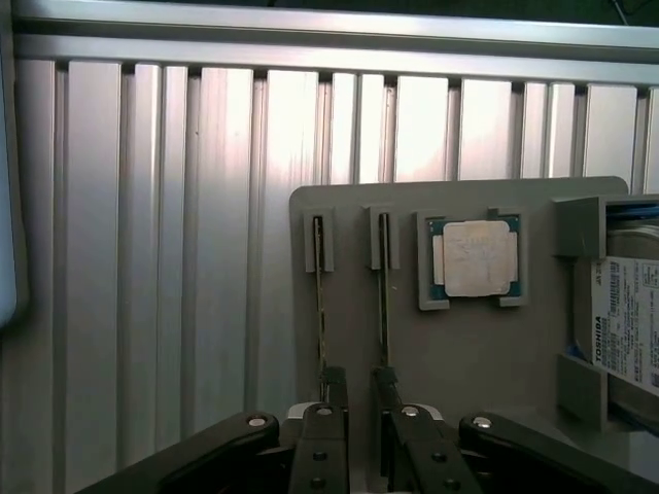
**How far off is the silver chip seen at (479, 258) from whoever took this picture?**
Somewhere near 231 mm.

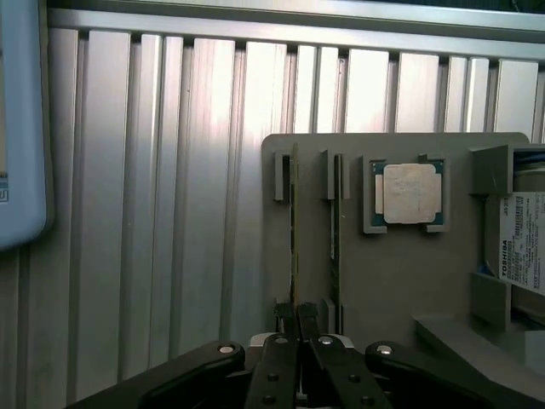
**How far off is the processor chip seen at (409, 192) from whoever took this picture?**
Somewhere near 242 mm.

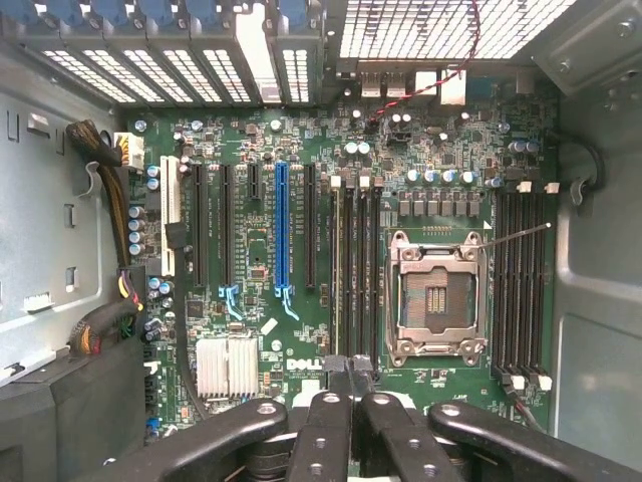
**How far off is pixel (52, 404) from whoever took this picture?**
Somewhere near 183 mm.

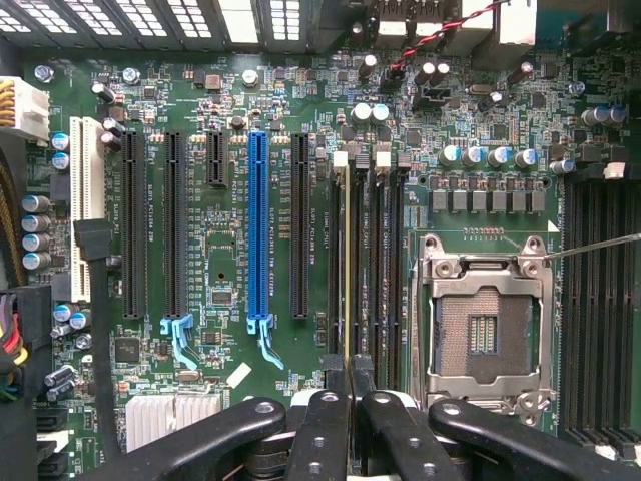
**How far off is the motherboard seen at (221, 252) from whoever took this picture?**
Somewhere near 199 mm.

